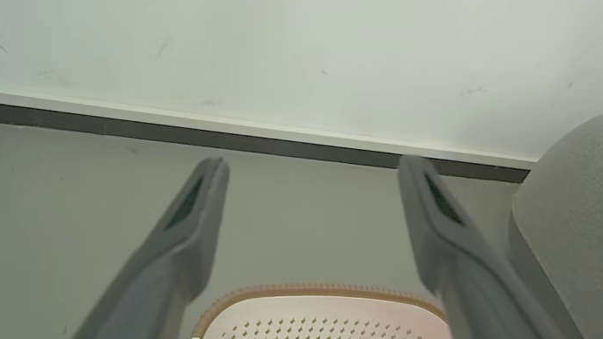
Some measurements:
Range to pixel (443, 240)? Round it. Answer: 8 centimeters
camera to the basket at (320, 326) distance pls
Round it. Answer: 50 centimeters
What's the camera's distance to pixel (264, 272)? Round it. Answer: 65 centimeters
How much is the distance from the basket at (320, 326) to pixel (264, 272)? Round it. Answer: 17 centimeters
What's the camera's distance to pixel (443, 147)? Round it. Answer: 88 centimeters
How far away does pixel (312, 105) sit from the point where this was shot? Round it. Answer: 79 centimeters
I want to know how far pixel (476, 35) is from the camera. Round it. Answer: 72 centimeters
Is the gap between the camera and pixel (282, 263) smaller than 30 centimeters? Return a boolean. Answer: False
